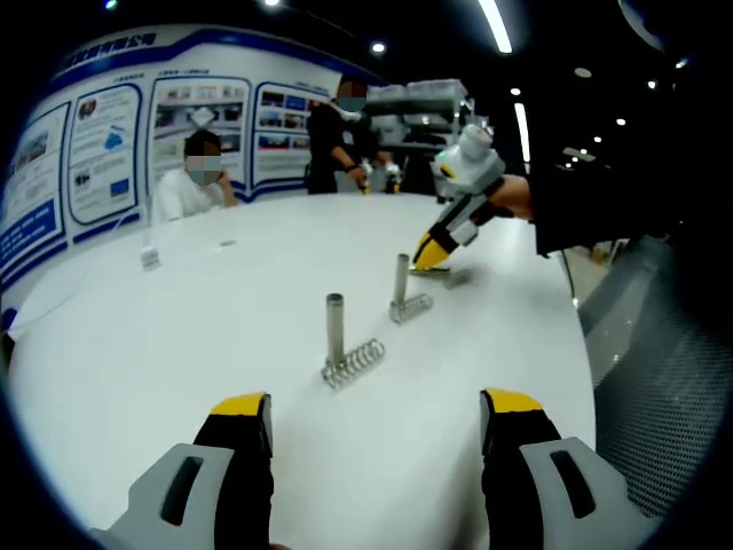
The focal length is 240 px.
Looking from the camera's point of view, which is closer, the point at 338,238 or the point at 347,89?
the point at 338,238

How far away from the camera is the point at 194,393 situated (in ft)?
0.417

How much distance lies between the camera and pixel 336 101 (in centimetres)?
131.2

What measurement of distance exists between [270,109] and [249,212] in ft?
6.085

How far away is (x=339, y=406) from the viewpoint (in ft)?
0.466

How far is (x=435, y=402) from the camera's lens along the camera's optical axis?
0.147 metres

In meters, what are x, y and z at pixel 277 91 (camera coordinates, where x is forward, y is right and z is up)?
(1.721, -0.923, 1.884)

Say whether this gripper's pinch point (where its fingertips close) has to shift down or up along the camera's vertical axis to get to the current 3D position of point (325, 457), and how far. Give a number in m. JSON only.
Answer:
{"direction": "down", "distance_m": 0.039}

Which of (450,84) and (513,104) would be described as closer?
(450,84)

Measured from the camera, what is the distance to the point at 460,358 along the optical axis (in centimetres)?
18.8

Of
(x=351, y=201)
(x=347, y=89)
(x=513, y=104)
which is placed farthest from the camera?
(x=513, y=104)

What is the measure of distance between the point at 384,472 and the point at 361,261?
30.3cm

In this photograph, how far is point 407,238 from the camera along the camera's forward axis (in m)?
0.515

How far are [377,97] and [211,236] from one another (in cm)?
278.8

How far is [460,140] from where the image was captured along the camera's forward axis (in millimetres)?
239

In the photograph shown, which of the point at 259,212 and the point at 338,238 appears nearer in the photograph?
the point at 338,238

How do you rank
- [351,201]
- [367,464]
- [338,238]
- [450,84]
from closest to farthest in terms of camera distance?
[367,464], [338,238], [351,201], [450,84]

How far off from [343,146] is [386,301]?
1408 mm

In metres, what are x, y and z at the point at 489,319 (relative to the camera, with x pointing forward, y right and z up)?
(0.244, 0.131, -0.041)

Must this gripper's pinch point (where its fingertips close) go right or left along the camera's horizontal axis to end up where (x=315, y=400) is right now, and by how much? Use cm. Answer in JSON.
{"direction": "left", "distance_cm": 4.0}

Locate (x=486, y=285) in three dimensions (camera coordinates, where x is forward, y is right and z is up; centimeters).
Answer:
(32.1, 16.4, -0.6)

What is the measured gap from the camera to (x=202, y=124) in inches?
52.98

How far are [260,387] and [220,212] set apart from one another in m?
0.880

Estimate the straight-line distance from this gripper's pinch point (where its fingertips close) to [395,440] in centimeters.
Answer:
3.7

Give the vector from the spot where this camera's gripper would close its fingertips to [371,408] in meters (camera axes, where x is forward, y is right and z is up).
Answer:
(0.027, -0.003, -0.023)

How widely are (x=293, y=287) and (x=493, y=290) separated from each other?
264 mm

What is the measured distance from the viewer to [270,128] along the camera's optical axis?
74.44 inches
